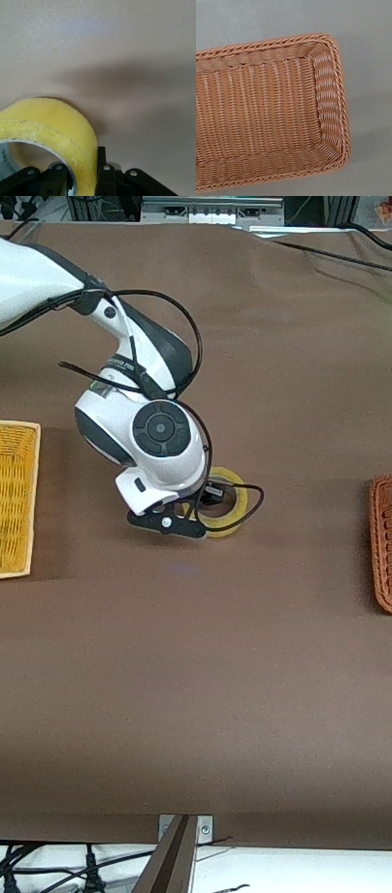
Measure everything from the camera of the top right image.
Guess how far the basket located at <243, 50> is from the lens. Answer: 18.9 inches.
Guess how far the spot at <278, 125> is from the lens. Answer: 22.3 inches.
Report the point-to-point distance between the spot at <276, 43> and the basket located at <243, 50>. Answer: 2.2 inches.
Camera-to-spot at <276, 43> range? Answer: 19.4 inches.
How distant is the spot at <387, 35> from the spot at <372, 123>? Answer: 6.6 inches.
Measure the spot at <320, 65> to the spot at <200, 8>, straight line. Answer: 9.4 inches.
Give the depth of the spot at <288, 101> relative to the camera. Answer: 22.3 inches.
